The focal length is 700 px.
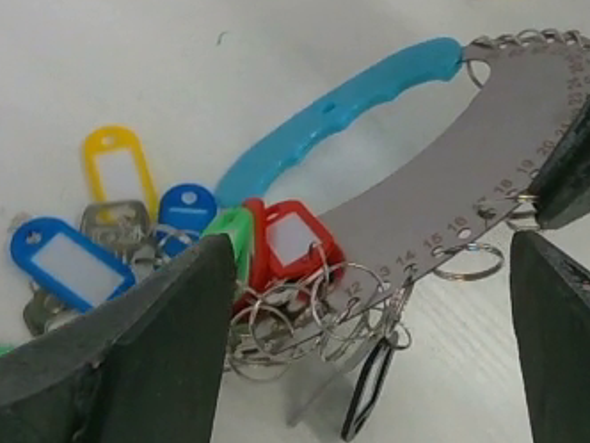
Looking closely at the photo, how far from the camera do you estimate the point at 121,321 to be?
0.101 m

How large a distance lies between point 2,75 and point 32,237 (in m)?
0.074

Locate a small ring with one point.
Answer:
[471, 260]

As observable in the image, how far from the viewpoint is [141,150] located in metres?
0.287

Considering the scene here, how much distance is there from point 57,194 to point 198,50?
0.092m

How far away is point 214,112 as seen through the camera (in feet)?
0.995

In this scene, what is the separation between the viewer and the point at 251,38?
1.072ft

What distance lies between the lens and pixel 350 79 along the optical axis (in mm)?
329

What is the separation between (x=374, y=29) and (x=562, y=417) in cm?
27.5

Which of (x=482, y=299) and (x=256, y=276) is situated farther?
(x=482, y=299)

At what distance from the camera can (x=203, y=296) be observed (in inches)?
4.89

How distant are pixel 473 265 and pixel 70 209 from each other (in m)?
0.164

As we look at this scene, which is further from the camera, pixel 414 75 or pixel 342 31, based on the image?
pixel 342 31

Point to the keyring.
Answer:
(297,239)

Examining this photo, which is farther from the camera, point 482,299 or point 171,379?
point 482,299

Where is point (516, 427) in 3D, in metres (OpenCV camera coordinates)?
(0.086, 0.080, 0.268)

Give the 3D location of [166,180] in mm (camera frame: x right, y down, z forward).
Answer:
(-50, -17, 283)

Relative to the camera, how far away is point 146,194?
0.279m

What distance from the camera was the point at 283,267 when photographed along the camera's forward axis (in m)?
0.219
